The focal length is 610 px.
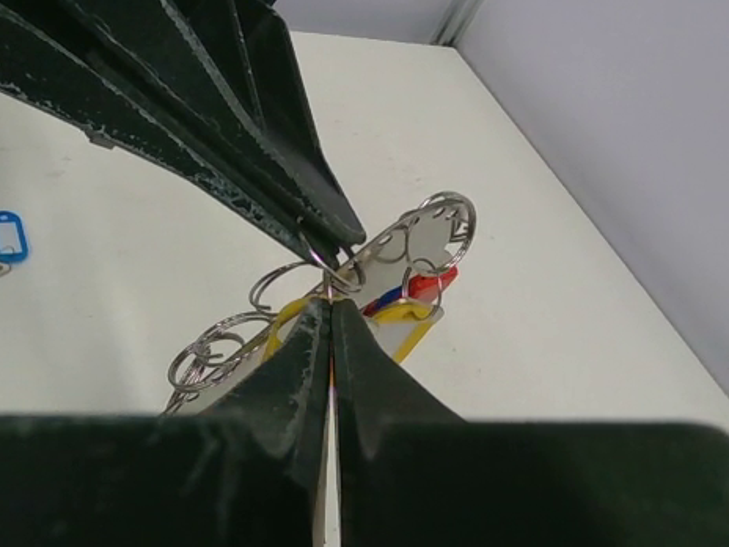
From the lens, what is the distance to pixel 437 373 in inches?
20.19

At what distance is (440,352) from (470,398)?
0.146 ft

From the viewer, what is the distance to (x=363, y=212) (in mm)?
596

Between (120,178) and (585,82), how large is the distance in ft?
1.890

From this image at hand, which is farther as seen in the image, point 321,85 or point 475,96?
point 475,96

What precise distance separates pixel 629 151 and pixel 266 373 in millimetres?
737

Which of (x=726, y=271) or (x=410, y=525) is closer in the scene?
(x=410, y=525)

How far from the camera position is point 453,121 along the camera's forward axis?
771mm

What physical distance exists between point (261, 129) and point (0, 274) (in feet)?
1.140

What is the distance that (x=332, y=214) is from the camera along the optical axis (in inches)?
5.78

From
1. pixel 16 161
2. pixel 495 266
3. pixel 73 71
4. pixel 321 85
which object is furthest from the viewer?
pixel 321 85

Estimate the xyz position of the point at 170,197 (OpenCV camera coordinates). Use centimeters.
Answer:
(-16.5, -6.5, 50.9)

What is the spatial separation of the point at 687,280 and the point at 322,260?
66.3 cm

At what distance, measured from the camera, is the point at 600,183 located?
0.771m

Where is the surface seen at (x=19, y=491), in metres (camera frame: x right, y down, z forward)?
(-0.018, 0.011, 0.032)

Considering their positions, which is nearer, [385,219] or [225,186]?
[225,186]

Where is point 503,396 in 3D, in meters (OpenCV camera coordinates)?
(0.117, 0.103, 0.527)

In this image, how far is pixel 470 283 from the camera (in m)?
0.599

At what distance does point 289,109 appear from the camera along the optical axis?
168 mm

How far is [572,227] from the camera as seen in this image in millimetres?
735

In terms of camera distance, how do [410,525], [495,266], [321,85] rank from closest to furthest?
1. [410,525]
2. [495,266]
3. [321,85]

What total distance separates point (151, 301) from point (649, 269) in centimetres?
56.9

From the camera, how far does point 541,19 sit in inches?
31.88
